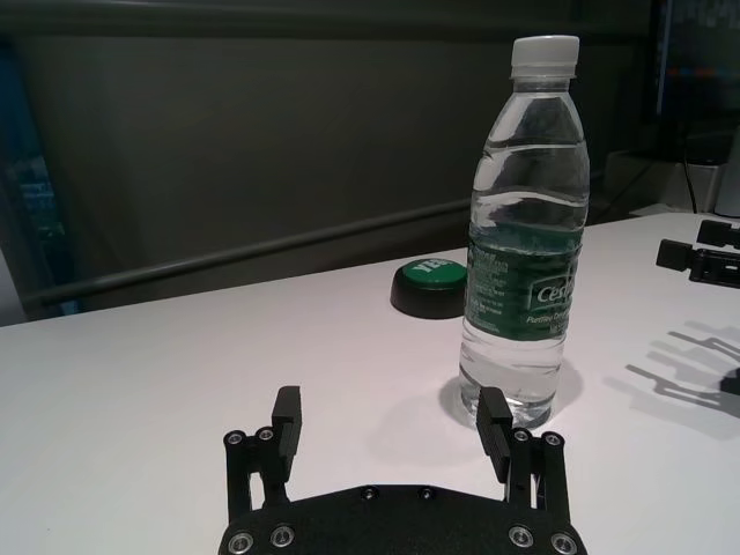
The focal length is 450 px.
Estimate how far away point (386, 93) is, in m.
1.01
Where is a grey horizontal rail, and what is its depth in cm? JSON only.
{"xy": [130, 278], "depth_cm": 67.9}
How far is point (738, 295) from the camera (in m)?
0.47
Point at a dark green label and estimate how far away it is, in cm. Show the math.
Position in the image: (517, 297)
Edges: (467, 287), (570, 296)
Apparent span = sqrt((570 - 467)^2 + (296 - 287)^2) = 103 px
Actual span: about 5.9 cm
Distance = focal length * actual span / apparent span = 450 * 5.9 / 103 = 25.8 cm
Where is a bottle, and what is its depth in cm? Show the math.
Position in the image: (530, 187)
Edges: (470, 223), (581, 235)
Apparent span = sqrt((581 - 470)^2 + (235 - 223)^2) = 112 px
Actual span: about 6.1 cm
Distance = focal length * actual span / apparent span = 450 * 6.1 / 112 = 24.5 cm
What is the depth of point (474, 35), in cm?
97.6
